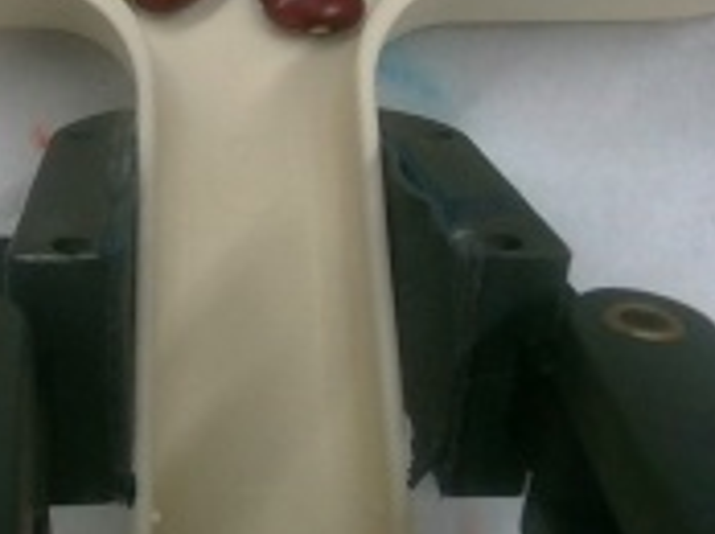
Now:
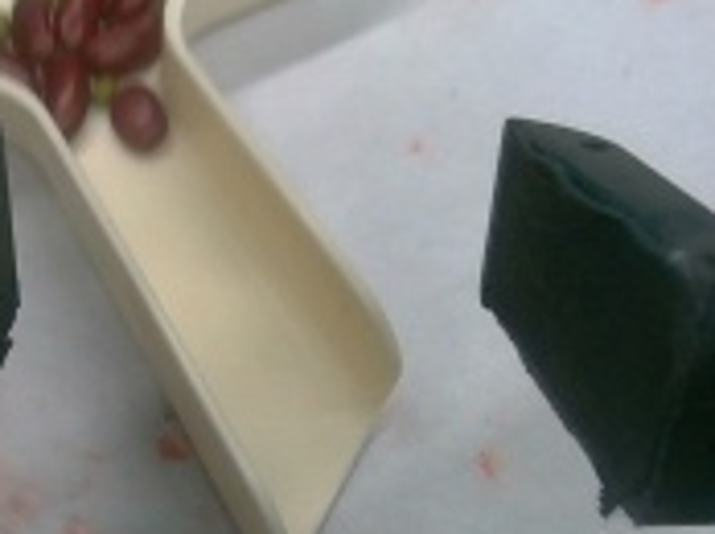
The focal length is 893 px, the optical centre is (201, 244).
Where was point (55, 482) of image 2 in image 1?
out of view
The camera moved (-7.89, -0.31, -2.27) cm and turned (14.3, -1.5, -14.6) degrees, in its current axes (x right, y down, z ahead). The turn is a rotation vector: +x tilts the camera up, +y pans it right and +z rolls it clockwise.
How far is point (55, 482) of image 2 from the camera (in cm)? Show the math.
In image 1: out of view, so can't triangulate
Estimated depth ~ 12.4 cm
